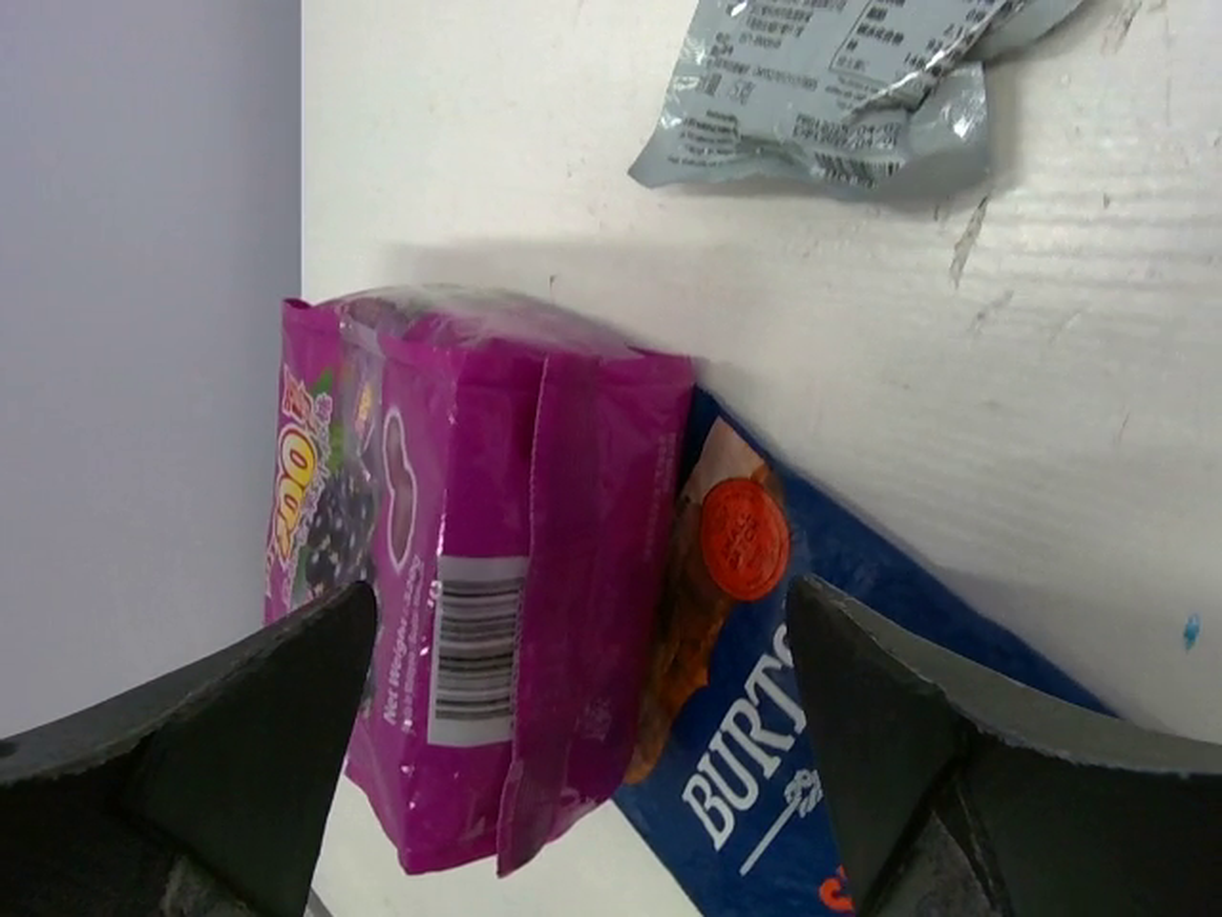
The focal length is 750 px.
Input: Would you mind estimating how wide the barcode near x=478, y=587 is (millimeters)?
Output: 18 mm
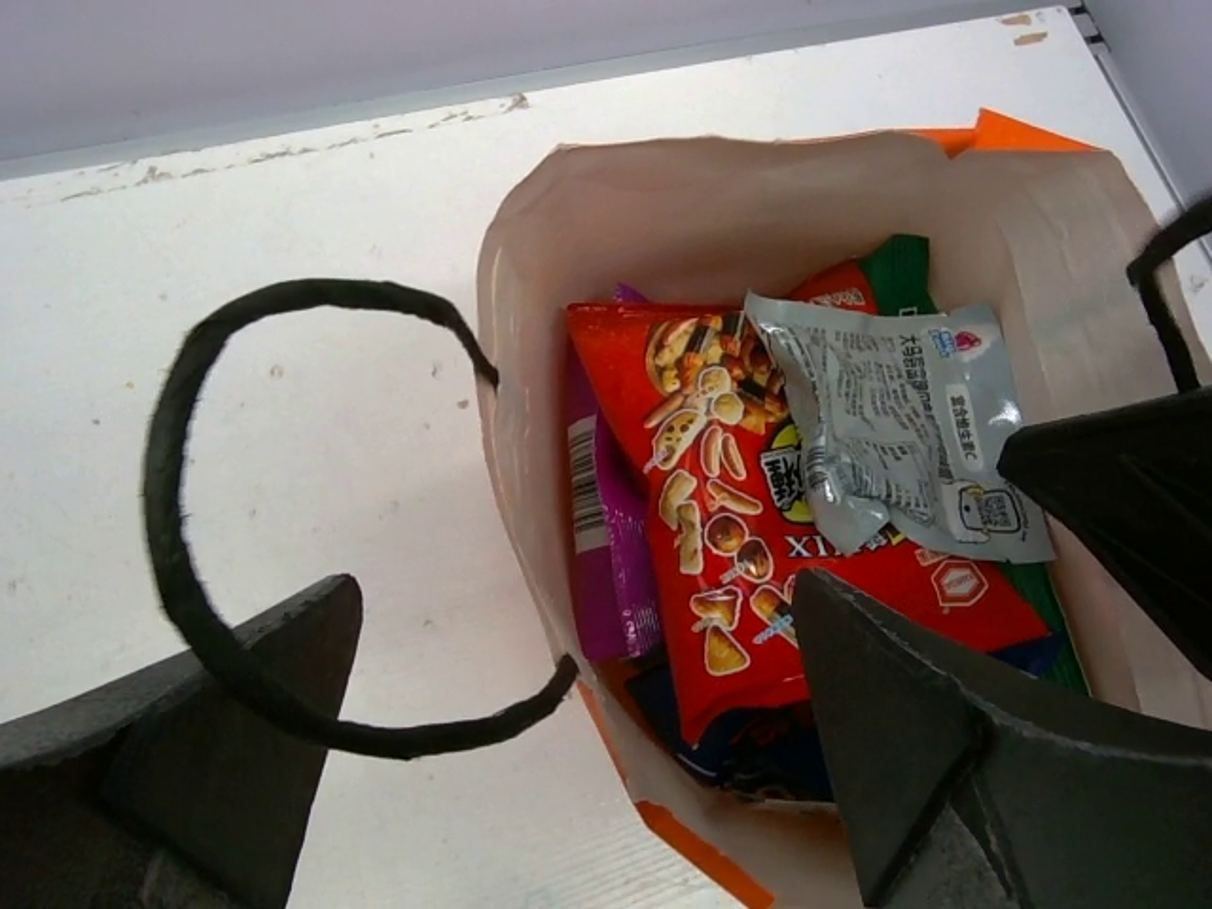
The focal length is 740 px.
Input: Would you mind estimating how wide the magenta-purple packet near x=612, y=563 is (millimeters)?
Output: 23 mm
